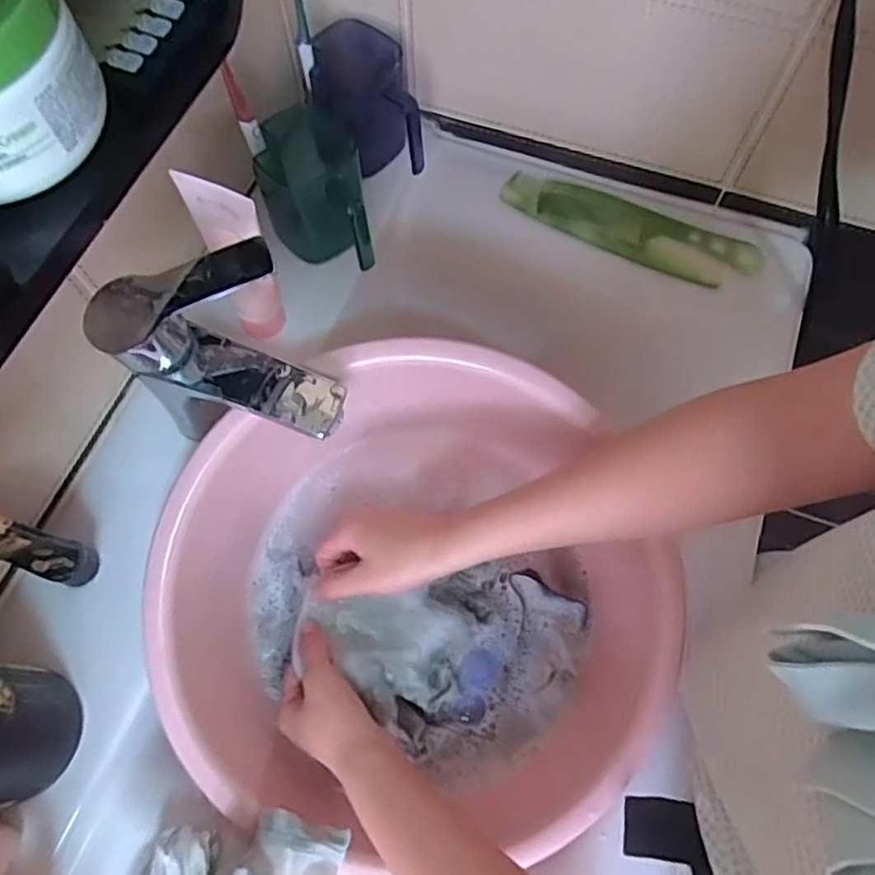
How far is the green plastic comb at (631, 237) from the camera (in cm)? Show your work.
Endpoints: (503, 184), (757, 274)
Real size ≈ 24.9 cm
Size in pixels = √((757 - 503)² + (274 - 184)²) = 269 px
Focal length ≈ 660 px
Distance from the camera = focal length · real size / size in pixels = 660 · 24.9 / 269 = 61.1 cm
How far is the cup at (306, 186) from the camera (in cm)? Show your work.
Endpoints: (296, 103), (322, 263)
Real size ≈ 13.4 cm
Size in pixels = √((322 - 296)² + (263 - 103)²) = 162 px
Distance from the camera = focal length · real size / size in pixels = 660 · 13.4 / 162 = 54.6 cm
